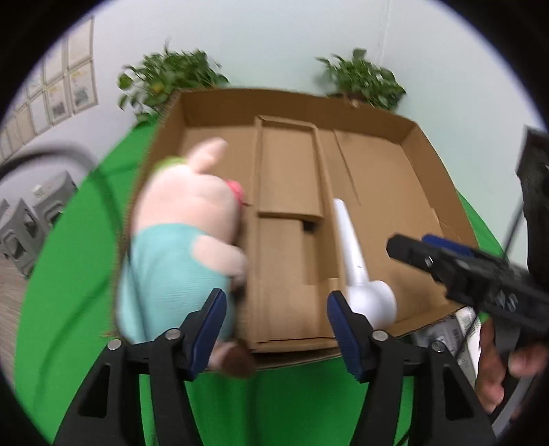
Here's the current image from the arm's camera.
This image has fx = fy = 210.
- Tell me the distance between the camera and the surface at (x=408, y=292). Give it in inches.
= 9
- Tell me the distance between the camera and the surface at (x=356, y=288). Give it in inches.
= 7
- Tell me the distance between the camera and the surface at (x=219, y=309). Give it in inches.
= 4
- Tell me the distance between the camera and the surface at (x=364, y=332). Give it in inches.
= 3
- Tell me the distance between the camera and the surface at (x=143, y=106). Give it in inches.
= 27
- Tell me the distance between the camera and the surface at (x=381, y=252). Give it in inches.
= 10
